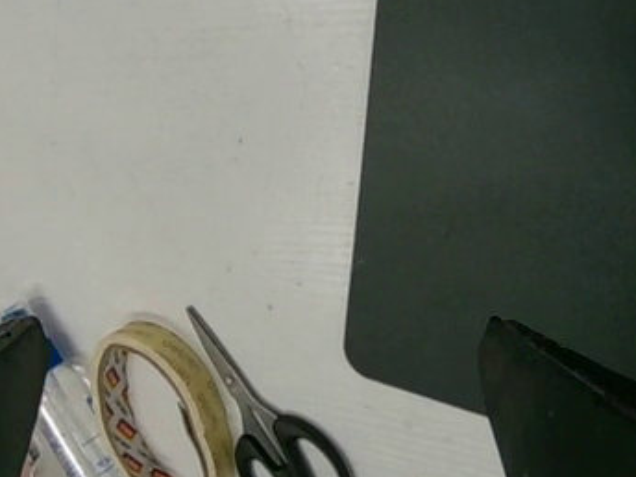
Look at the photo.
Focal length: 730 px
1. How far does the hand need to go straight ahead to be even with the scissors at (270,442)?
6.7 cm.
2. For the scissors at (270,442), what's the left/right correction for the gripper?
0.6 cm right.
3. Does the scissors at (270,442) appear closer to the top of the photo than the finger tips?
No.
